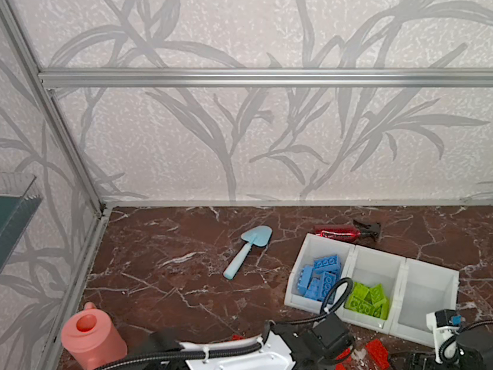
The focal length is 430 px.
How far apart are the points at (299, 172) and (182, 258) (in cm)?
39.0
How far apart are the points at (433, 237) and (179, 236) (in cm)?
68.0
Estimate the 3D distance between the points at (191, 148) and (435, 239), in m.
0.686
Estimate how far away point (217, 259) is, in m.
1.108
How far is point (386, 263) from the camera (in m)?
1.020
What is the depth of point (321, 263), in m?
1.054
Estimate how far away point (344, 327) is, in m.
0.705
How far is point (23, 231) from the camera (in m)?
0.745
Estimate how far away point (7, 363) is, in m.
0.889
